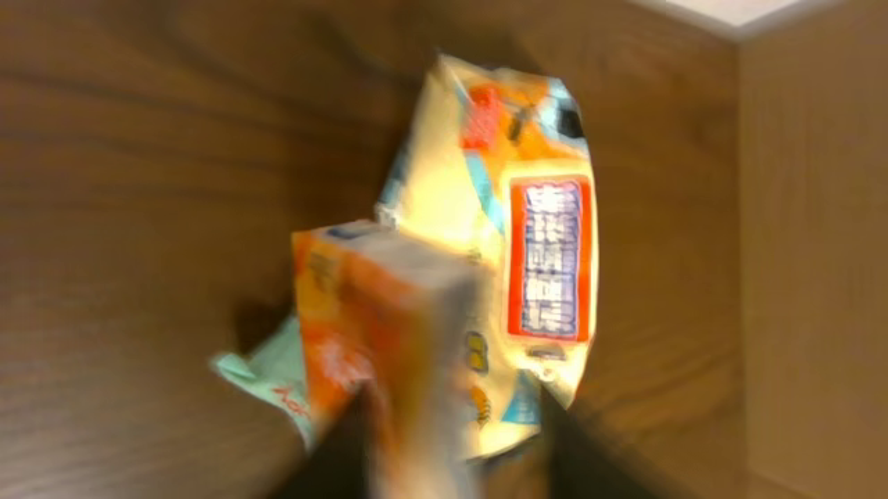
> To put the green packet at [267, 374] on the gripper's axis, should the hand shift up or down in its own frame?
Down
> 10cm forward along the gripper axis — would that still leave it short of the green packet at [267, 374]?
No
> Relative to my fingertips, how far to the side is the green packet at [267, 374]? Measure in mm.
Left 67mm
